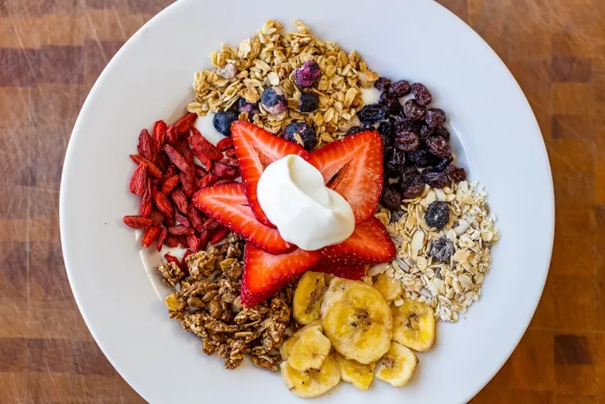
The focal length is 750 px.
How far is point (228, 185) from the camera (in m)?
0.359
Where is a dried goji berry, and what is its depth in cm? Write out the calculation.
Pixel: (146, 200)
Edge pixels: (143, 215), (149, 178)
Size in the image = √((149 − 143)² + (215 − 178)²) = 37 px
True size ≈ 1.8 cm
Distance = focal length × true size ÷ size in the image = 750 × 1.8 ÷ 37 = 36.5 cm
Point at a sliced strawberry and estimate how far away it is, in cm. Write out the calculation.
Pixel: (259, 157)
Edge pixels: (256, 125), (262, 223)
Size in the image = √((262 − 256)² + (223 − 125)²) = 98 px
True size ≈ 4.6 cm
Distance = focal length × true size ÷ size in the image = 750 × 4.6 ÷ 98 = 35.2 cm
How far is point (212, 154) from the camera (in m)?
0.363
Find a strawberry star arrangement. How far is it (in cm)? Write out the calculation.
Pixel: (267, 241)
Edge pixels: (196, 207), (379, 198)
Size in the image = √((379 − 196)² + (207 − 198)²) = 183 px
True size ≈ 8.7 cm
Distance = focal length × true size ÷ size in the image = 750 × 8.7 ÷ 183 = 35.7 cm
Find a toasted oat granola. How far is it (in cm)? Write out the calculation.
Pixel: (280, 70)
Edge pixels: (198, 72), (371, 86)
Size in the image = √((371 − 198)² + (86 − 72)²) = 174 px
True size ≈ 8.5 cm
Distance = focal length × true size ÷ size in the image = 750 × 8.5 ÷ 174 = 36.6 cm
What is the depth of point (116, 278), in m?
0.357
